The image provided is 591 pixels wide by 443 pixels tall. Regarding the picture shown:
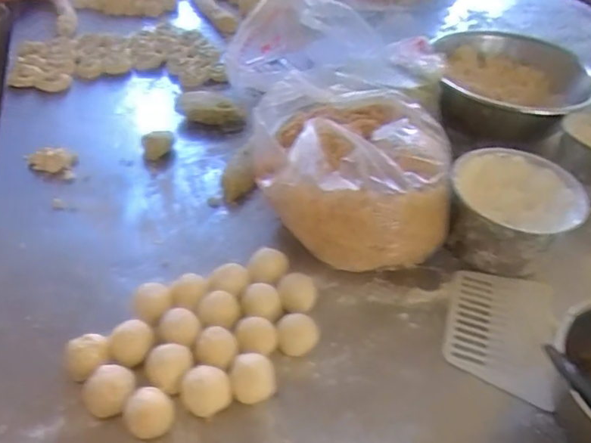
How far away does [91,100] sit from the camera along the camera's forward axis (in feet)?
2.934

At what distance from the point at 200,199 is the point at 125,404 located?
32.3cm

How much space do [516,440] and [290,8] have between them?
748mm

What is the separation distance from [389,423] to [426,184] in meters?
0.265

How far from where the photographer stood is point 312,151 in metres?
0.638

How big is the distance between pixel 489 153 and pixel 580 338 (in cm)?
26.0

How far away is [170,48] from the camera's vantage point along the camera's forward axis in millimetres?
999

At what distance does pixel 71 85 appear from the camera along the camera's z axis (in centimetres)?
90.9

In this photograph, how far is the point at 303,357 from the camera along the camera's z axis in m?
0.534

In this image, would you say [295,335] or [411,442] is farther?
[295,335]

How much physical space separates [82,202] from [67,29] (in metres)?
0.597

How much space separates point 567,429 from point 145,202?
0.559 meters

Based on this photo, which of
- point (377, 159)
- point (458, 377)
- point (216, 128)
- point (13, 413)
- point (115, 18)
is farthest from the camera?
point (115, 18)

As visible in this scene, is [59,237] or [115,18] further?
[115,18]

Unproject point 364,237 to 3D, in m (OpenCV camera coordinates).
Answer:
(0.078, 0.018, 0.582)

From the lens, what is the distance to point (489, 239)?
1.954 ft

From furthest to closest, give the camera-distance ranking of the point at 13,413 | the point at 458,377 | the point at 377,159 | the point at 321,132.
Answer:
the point at 321,132 → the point at 377,159 → the point at 458,377 → the point at 13,413

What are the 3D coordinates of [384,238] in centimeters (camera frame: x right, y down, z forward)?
(10.1, 1.9, 58.3)

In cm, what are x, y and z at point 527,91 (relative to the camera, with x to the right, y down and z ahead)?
(44.2, -24.8, 98.8)

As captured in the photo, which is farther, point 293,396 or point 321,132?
point 321,132

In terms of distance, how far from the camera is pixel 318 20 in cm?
92.3

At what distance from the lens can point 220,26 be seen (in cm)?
110.1

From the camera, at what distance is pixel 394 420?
1.624 ft
